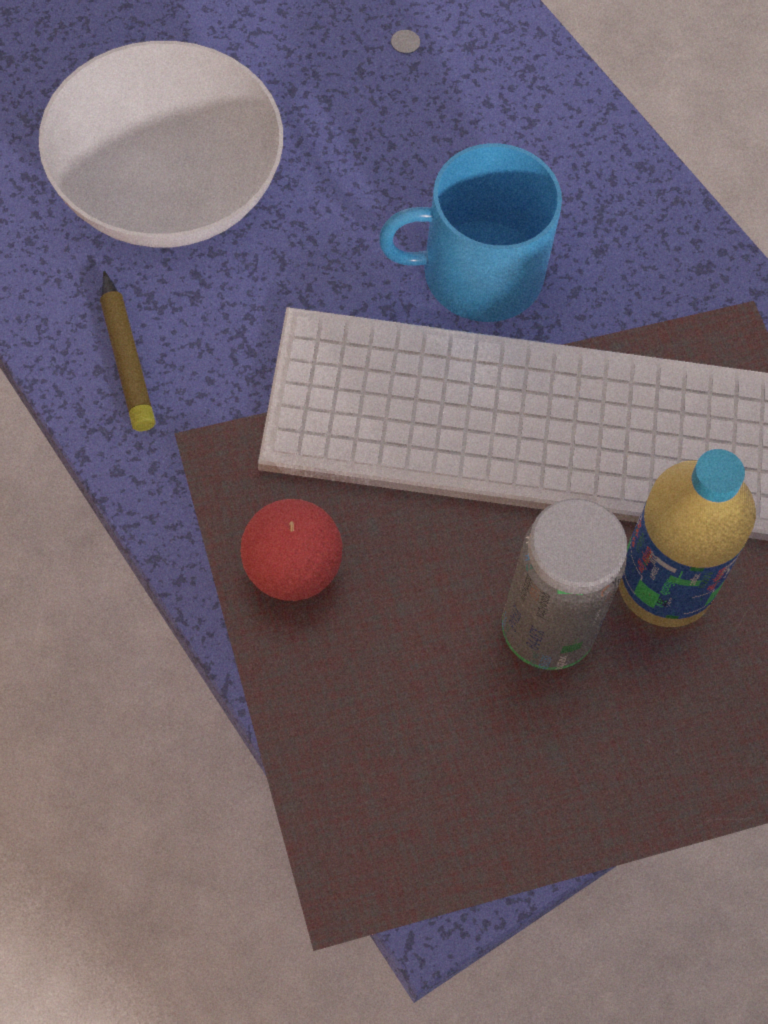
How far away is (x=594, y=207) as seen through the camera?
1.340m

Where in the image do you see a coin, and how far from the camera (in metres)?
(405, 41), 1.399 metres

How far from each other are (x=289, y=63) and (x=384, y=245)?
223 mm

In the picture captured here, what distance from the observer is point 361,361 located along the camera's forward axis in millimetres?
1251

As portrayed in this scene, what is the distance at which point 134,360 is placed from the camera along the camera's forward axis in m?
1.244

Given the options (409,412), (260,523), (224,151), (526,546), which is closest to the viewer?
(526,546)

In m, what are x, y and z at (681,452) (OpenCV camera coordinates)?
(0.211, -0.042, 1.233)

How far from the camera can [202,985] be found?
1672 mm

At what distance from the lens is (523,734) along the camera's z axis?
3.782 ft

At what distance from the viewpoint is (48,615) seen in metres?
1.828

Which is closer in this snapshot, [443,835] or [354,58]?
[443,835]

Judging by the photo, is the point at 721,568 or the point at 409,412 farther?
the point at 409,412

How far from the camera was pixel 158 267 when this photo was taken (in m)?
1.297

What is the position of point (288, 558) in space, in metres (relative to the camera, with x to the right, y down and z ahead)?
(-0.062, 0.030, 1.136)

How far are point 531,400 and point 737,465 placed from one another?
0.223 m

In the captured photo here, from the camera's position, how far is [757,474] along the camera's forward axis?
122.6 centimetres

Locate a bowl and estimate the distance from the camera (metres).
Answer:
(161, 142), 1.341 metres

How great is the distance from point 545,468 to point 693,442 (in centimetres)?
10.9

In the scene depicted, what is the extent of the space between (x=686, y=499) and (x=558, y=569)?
0.095 meters
